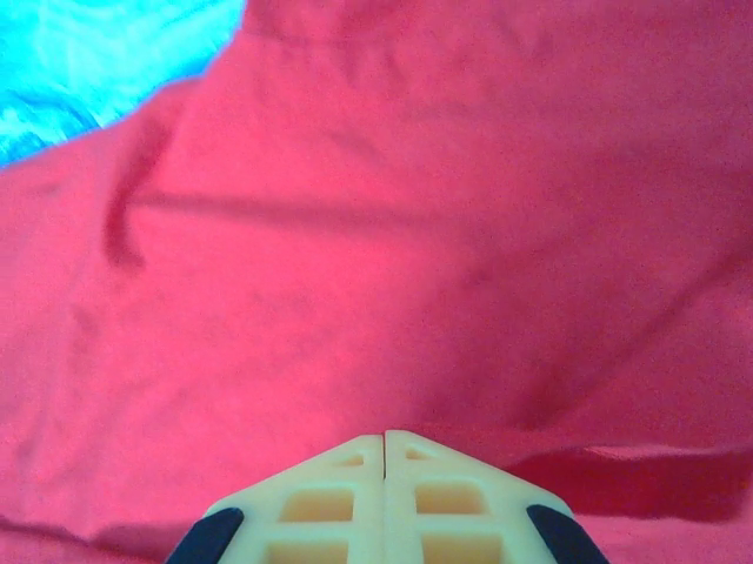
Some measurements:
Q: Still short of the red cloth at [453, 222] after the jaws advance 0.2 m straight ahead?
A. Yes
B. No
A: B
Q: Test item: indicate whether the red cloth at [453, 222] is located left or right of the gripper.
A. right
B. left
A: A
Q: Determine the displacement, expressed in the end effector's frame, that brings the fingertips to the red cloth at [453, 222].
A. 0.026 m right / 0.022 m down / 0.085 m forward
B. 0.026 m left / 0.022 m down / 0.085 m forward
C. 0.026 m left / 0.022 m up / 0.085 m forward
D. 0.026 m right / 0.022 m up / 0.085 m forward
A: D
